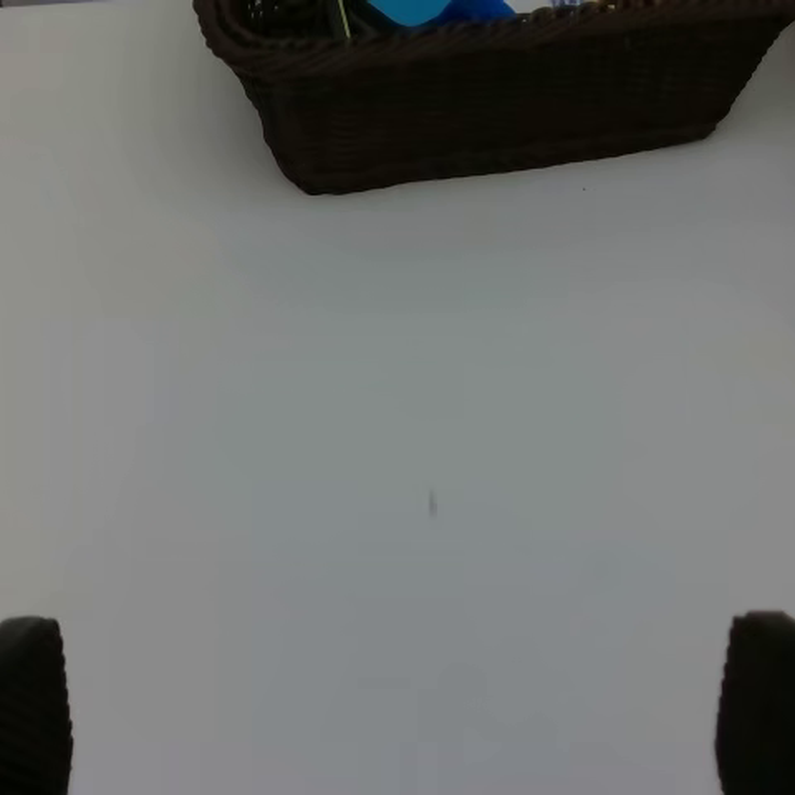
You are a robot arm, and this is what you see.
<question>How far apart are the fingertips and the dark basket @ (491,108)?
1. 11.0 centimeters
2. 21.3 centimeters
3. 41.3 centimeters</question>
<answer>3.</answer>
